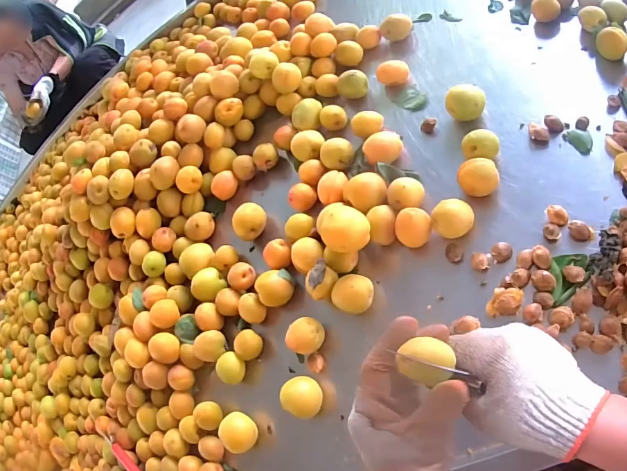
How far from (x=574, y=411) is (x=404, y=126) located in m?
0.421

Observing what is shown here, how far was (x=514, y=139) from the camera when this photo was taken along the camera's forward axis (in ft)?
1.502

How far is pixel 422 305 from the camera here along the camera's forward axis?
0.446 meters

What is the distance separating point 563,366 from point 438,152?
335 millimetres

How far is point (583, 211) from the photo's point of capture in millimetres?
392

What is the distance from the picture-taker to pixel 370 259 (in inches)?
20.12

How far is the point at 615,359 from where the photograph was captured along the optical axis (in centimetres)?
32.2

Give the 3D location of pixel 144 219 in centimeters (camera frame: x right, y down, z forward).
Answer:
(-27.7, -3.4, 65.6)

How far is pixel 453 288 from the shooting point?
0.433 metres

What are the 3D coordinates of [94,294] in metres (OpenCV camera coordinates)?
(-0.392, 0.082, 0.677)

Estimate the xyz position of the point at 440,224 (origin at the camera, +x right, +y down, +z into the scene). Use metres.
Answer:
(0.130, -0.013, 0.426)

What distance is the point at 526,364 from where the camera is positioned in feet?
0.755

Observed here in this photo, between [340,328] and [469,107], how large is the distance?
302 millimetres

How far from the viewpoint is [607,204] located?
38.0cm

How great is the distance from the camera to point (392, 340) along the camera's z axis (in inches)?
10.66
